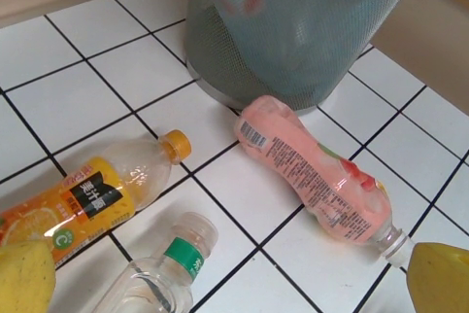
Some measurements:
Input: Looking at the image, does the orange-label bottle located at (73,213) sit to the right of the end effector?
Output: no
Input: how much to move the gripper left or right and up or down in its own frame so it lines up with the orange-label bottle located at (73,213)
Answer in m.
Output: 0.119 left and 0.121 down
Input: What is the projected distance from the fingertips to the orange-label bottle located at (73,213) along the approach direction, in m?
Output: 0.161
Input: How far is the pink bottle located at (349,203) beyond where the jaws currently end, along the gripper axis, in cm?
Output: 21.0
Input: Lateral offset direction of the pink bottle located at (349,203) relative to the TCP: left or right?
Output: right
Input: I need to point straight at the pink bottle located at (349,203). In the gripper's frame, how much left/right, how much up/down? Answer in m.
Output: 0.110 right and 0.150 down
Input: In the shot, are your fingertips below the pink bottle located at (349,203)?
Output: yes
